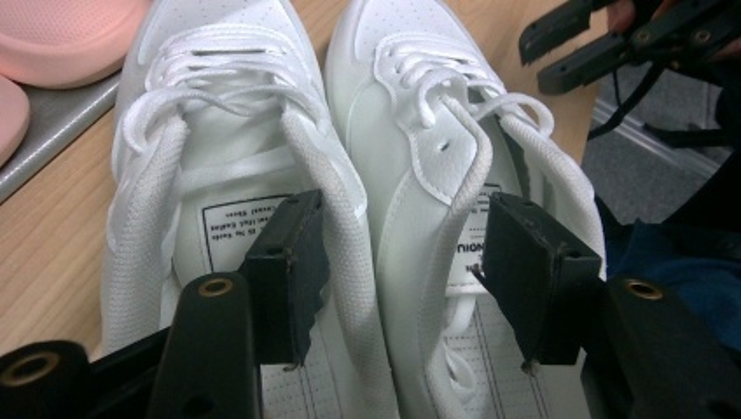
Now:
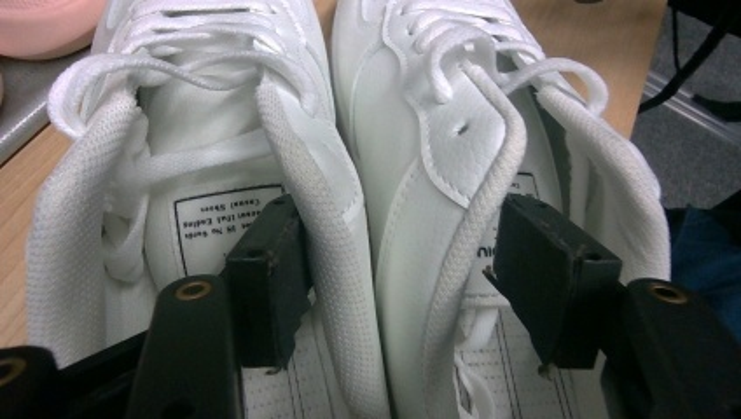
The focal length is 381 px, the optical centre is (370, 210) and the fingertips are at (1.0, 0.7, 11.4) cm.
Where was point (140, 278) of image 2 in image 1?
[167, 278]
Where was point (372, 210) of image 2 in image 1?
[372, 214]
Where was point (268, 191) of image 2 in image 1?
[284, 198]
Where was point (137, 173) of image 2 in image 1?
[177, 183]
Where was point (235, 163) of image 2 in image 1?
[256, 175]
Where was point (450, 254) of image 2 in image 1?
[437, 245]
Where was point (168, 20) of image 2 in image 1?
[198, 58]
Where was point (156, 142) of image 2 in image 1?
[186, 159]
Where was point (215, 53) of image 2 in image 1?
[242, 86]
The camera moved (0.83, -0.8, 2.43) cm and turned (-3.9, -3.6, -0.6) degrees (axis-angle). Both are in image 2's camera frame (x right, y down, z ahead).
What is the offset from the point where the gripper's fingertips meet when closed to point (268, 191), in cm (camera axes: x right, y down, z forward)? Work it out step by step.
In image 1: (284, 198)
Lens distortion: small
Without the rotation = (284, 198) rotated by (3.9, 3.6, 0.6) degrees = (309, 171)
Shift in x = 309 − 268 = 41 px
Pixels from centre = 309 − 370 = -61 px
Depth = (focal length × move right − pixels from centre × move ahead) / shift = (381 × 0.83 − (-61) × 2.43) / 41 = (316.23 − (-148.23)) / 41 = 464.46 / 41 = 11.3 cm
Right of the camera = (x − centre x) × depth / focal length = (268 − 370) × 11.3 / 381 = -3.0 cm
Down from the camera = (y − centre y) × depth / focal length = (191 − 210) × 11.3 / 381 = -0.6 cm
From the fingertips = (right, down, depth) − fingertips = (-3.0, -0.6, 11.3) − (1.0, 0.7, 11.4) = (-4.0, -1.3, -0.1) cm
Would the fingertips close on that exact spot? maybe
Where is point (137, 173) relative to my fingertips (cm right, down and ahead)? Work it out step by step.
In image 1: (177, 183)
Lens distortion: small
Without the rotation = (177, 183) rotated by (3.9, 3.6, 0.6) degrees = (205, 156)
Shift in x = 205 − 137 = 68 px
Pixels from centre = 205 − 370 = -165 px
Depth = (focal length × move right − pixels from centre × move ahead) / shift = (381 × 0.83 − (-165) × 2.43) / 68 = (316.23 − (-400.95)) / 68 = 717.18 / 68 = 10.5 cm
Right of the camera = (x − centre x) × depth / focal length = (137 − 370) × 10.5 / 381 = -6.4 cm
Down from the camera = (y − centre y) × depth / focal length = (173 − 210) × 10.5 / 381 = -1.0 cm
From the fingertips = (right, down, depth) − fingertips = (-6.4, -1.0, 10.5) − (1.0, 0.7, 11.4) = (-7.4, -1.7, -0.9) cm
Would the fingertips close on that exact spot? no
